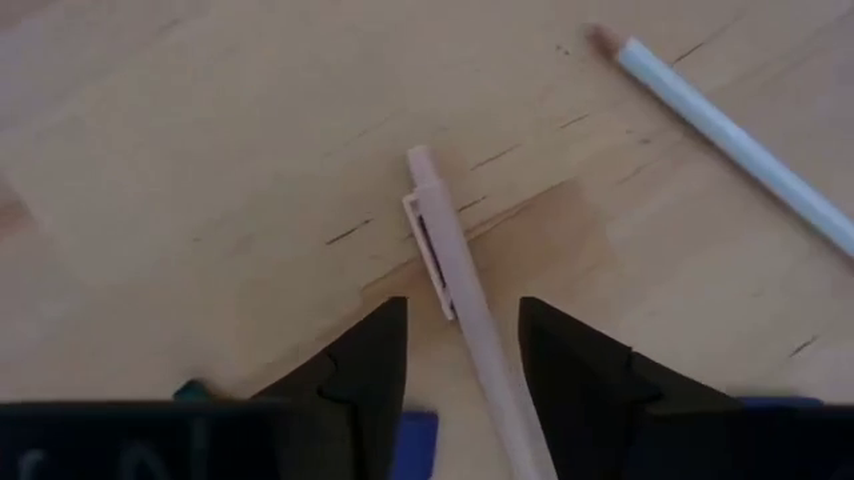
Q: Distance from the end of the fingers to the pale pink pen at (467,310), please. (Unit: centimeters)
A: 2.3
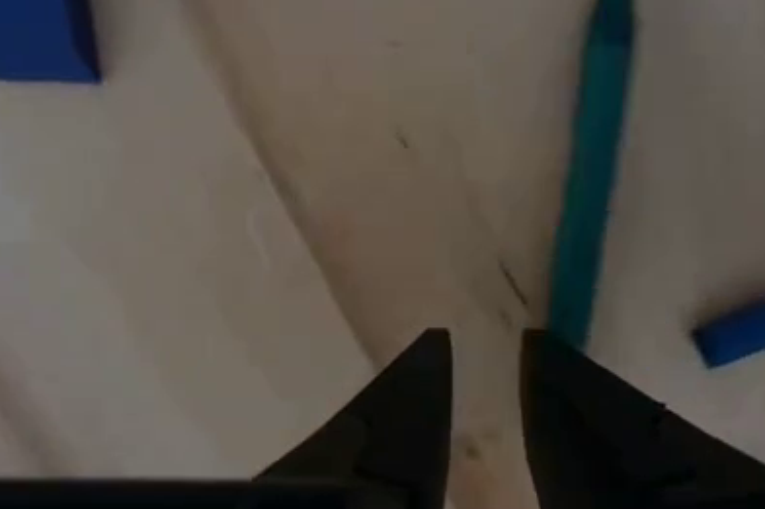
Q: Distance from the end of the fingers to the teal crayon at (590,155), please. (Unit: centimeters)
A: 3.9
